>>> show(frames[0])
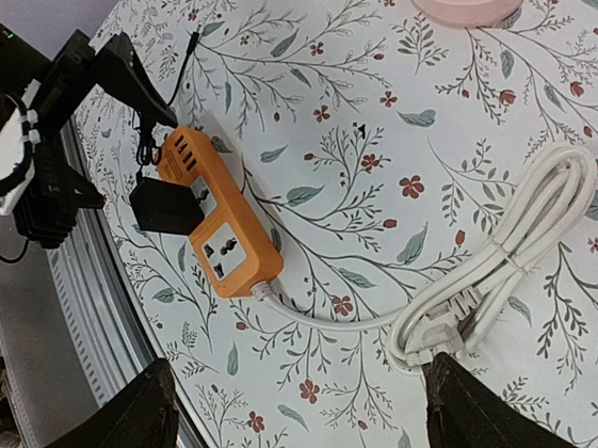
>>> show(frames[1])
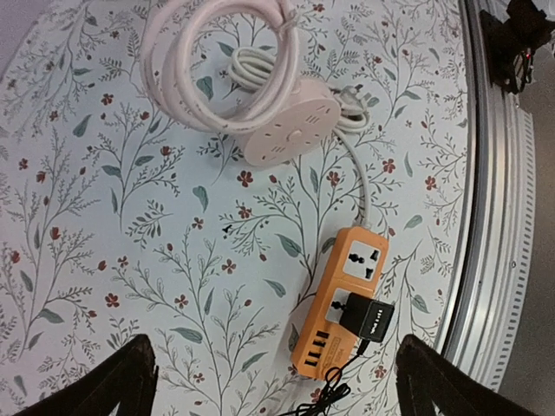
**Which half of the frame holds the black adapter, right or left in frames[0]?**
left

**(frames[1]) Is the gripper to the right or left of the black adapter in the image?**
left

